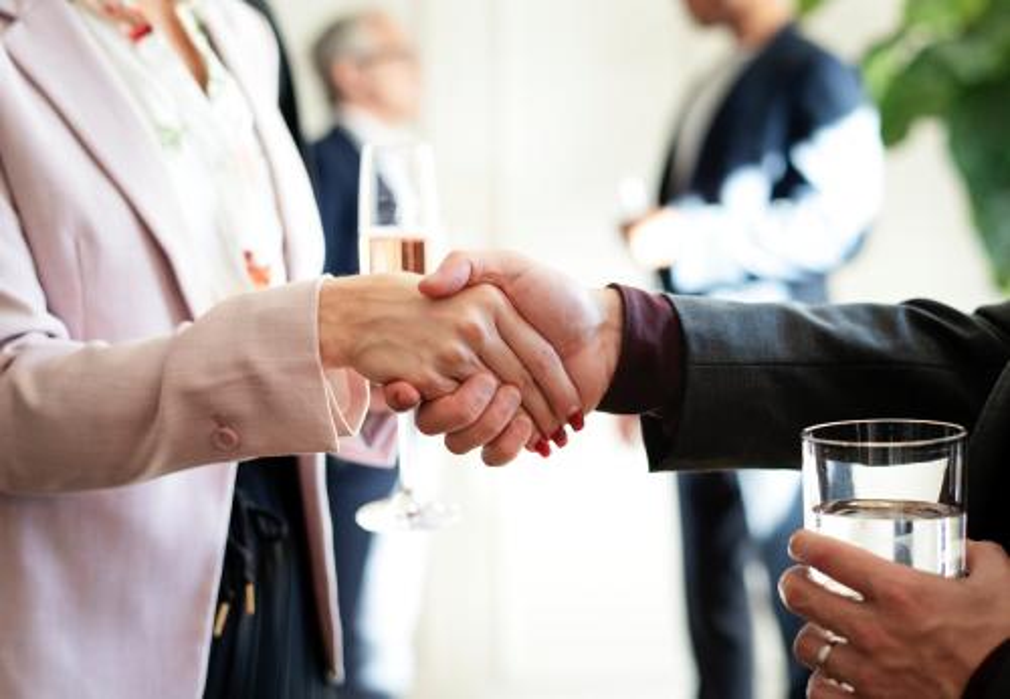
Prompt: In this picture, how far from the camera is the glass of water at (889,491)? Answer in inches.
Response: 41.3

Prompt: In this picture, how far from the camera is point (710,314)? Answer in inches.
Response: 52.9

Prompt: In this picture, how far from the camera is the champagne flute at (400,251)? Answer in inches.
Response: 52.2

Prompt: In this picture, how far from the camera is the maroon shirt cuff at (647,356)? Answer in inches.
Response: 53.1

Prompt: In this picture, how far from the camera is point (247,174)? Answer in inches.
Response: 54.4

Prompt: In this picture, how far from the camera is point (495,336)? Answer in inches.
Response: 53.9

